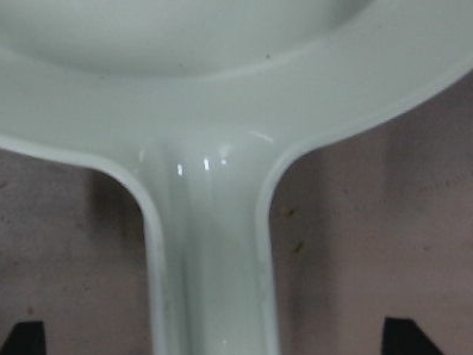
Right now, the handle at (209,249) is 3.7 centimetres from the gripper tips.
